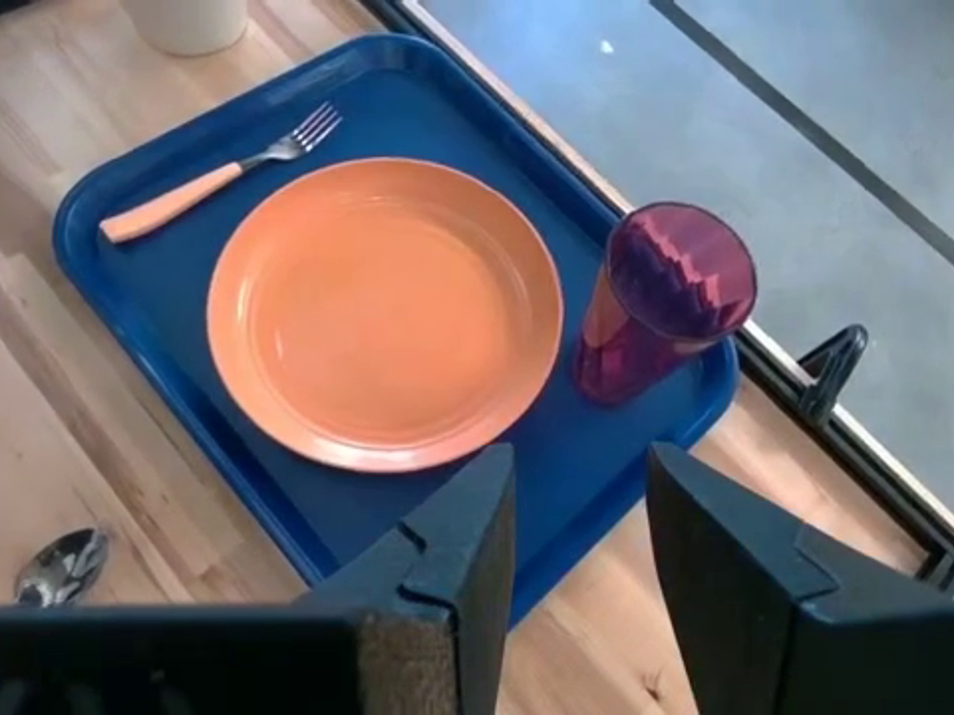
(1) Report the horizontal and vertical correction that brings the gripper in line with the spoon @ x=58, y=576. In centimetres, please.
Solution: 30.2 centimetres to the left; 20.9 centimetres down
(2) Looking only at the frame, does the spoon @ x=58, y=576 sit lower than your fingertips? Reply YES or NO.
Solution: YES
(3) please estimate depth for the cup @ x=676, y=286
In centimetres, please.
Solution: 36.1 centimetres
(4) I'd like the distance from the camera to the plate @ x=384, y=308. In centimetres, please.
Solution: 49.1 centimetres
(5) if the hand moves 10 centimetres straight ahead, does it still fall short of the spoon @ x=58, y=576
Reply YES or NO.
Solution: YES
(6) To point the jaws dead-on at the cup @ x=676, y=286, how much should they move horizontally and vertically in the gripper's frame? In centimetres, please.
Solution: 7.2 centimetres to the right; 3.3 centimetres down
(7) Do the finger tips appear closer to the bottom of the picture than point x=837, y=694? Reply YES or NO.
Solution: NO
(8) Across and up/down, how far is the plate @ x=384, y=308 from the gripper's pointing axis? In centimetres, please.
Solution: 12.0 centimetres to the left; 8.1 centimetres down
